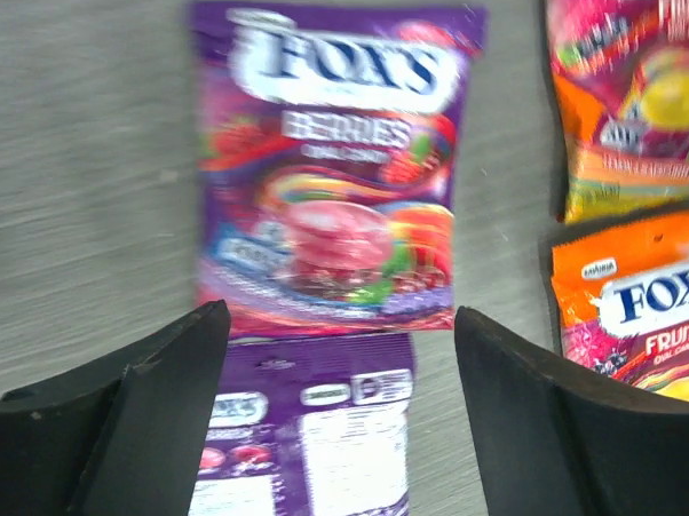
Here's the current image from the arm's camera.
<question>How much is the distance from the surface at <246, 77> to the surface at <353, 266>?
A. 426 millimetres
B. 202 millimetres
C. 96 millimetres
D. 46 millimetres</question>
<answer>C</answer>
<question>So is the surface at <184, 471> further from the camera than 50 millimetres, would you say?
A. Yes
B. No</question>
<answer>A</answer>
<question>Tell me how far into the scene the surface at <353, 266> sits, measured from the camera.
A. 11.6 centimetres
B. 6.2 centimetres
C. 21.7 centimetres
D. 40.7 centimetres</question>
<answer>C</answer>
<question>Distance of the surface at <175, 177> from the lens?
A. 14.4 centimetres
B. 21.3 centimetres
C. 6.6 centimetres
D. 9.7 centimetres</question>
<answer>B</answer>
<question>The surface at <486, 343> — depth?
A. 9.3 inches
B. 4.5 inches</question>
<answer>B</answer>
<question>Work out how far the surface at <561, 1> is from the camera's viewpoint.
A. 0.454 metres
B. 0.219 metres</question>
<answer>B</answer>
